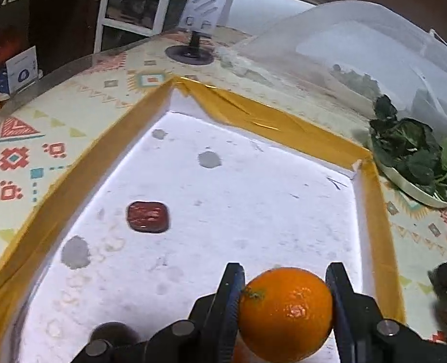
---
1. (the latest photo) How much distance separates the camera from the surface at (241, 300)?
10.0 cm
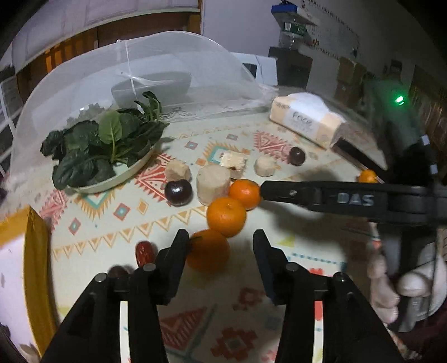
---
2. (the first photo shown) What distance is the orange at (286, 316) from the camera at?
8.6 cm
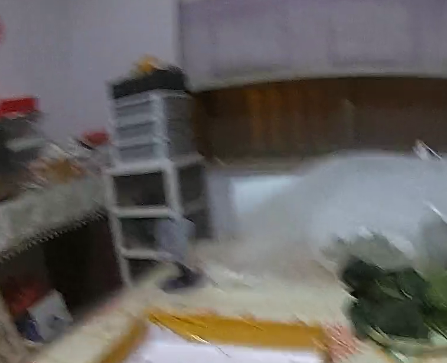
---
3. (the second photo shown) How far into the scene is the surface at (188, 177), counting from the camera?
19.3 cm
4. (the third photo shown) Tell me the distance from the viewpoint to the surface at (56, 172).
151.0 cm
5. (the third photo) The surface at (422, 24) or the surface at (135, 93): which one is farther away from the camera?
the surface at (135, 93)
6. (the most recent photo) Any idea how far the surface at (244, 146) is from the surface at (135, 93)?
60.8 cm
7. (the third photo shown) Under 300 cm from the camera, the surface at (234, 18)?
yep
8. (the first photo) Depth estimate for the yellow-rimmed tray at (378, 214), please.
23.5 cm
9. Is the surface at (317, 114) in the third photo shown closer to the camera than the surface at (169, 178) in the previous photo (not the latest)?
nope
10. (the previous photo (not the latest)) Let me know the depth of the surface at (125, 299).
6.5 cm
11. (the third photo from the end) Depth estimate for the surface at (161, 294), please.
17.5 cm
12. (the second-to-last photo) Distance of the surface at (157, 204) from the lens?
18.1 cm
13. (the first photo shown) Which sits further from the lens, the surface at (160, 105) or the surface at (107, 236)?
the surface at (160, 105)
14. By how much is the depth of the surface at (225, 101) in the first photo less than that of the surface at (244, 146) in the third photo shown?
154.6 cm
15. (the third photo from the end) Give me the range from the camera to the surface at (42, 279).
15.8 cm
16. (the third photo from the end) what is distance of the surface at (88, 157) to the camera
19.4 cm
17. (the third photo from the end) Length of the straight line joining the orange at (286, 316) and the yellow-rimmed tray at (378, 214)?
19.0 cm
